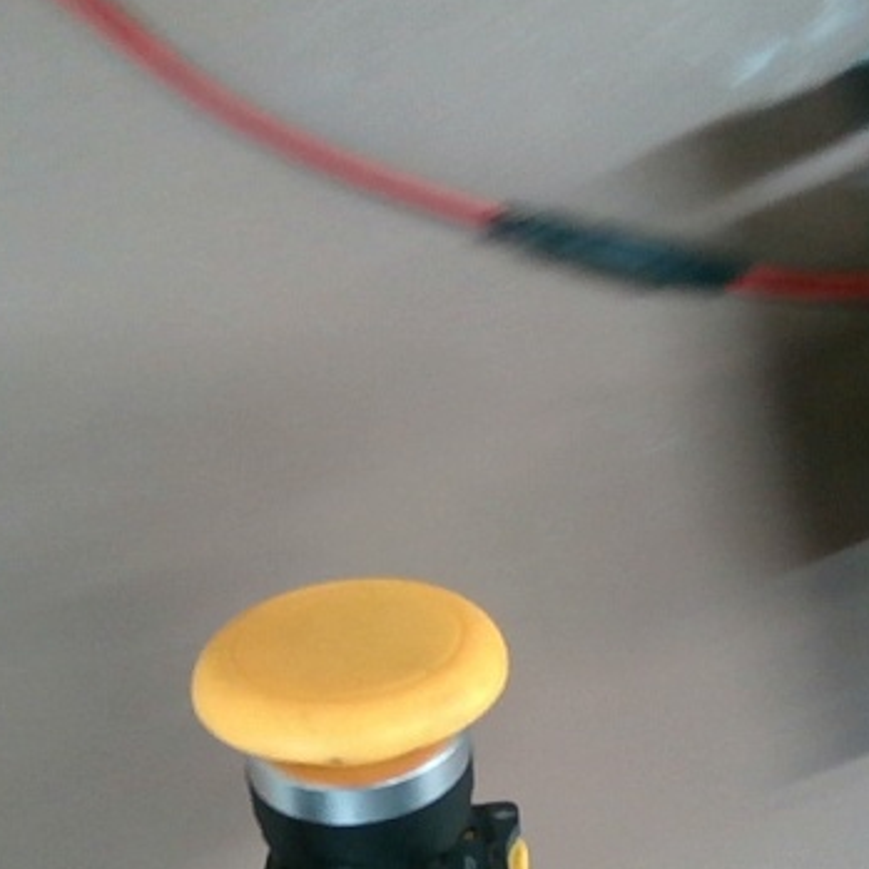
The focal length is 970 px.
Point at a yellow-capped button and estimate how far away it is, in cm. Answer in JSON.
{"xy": [354, 671], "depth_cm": 11.5}
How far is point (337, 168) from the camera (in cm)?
21.2
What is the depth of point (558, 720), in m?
0.277
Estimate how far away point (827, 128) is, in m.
0.223
